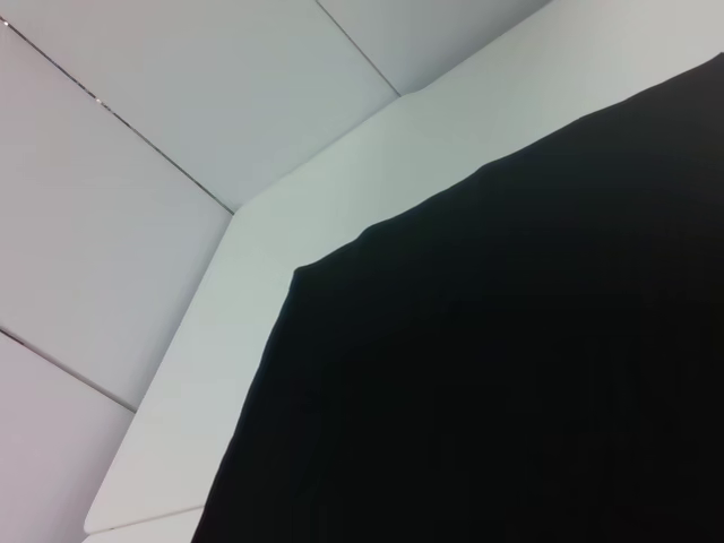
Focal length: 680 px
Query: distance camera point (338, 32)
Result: Estimated at 0.942 m.
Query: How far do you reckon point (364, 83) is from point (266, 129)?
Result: They're about 0.188 m apart.
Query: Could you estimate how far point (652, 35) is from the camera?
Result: The camera is 0.626 m from point (652, 35).
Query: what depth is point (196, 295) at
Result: It's roughly 1.083 m from the lens.
